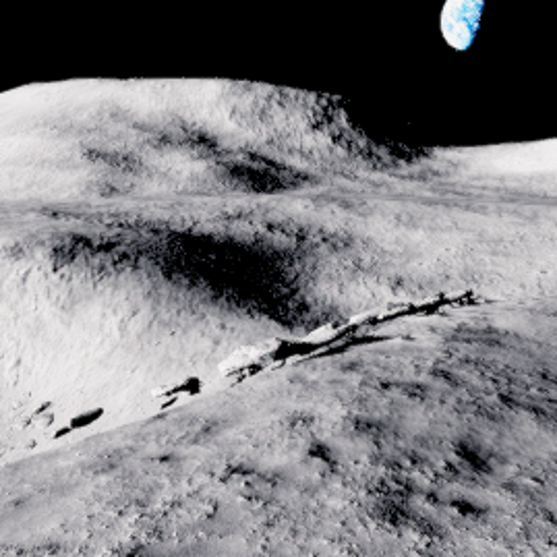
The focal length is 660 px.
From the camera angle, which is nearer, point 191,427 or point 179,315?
point 191,427

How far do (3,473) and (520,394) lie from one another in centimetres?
746

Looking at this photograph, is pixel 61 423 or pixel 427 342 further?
pixel 61 423

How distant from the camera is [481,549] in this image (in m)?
5.61

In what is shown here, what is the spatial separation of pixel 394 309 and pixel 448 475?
41.5 ft

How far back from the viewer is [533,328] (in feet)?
50.3

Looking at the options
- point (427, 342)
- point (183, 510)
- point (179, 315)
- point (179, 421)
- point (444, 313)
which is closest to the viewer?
point (183, 510)

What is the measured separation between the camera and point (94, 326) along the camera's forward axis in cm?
7107

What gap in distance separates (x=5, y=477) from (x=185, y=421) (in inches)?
107

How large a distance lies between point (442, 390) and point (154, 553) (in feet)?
19.5

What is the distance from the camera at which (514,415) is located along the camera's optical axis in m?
9.20

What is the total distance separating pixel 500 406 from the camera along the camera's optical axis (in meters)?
9.60

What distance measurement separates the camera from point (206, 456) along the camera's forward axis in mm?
8719

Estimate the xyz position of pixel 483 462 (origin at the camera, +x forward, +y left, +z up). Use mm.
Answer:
(7549, -2488, -2247)

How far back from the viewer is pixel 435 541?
583 centimetres

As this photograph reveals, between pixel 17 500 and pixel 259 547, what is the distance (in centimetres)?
331

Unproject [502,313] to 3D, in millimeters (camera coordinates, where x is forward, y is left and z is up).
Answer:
(17914, -6309, -984)

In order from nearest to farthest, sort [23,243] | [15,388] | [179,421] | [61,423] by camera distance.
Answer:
[179,421] → [61,423] → [15,388] → [23,243]

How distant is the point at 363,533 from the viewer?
6.10 m

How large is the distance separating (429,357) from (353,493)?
261 inches

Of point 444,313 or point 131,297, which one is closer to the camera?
point 444,313

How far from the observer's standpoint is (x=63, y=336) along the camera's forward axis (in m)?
70.6

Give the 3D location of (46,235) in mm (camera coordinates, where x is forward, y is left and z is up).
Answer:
(88862, 26292, 4144)
